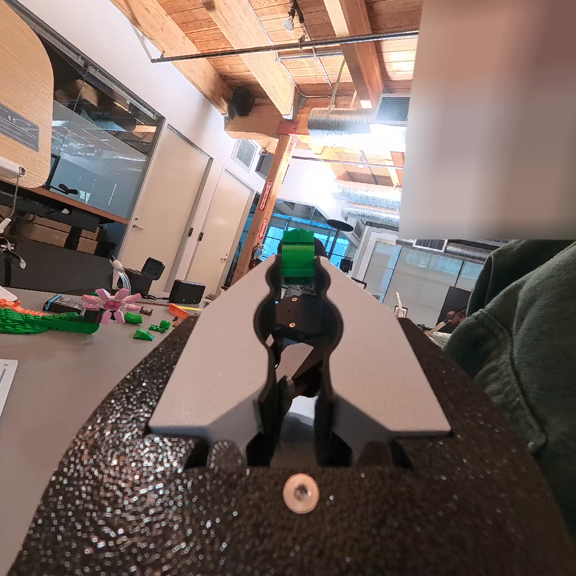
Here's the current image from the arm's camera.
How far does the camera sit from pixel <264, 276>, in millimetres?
about 115 millimetres
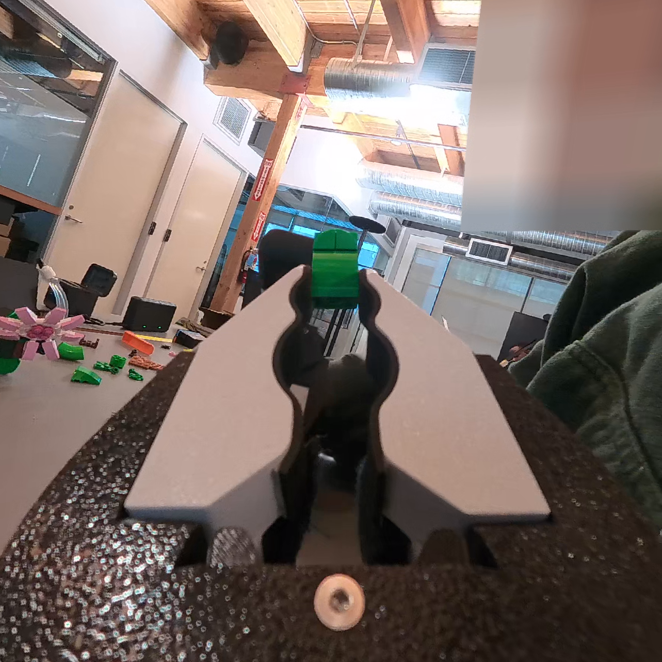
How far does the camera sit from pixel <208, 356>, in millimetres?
about 94 millimetres
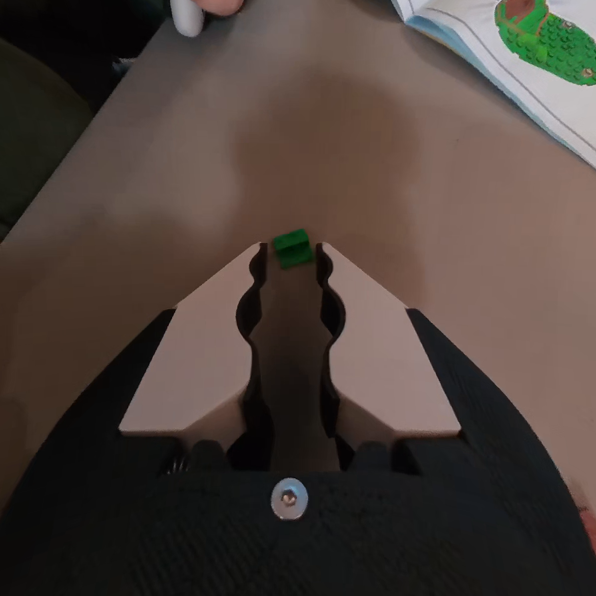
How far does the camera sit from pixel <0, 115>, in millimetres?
about 145 millimetres
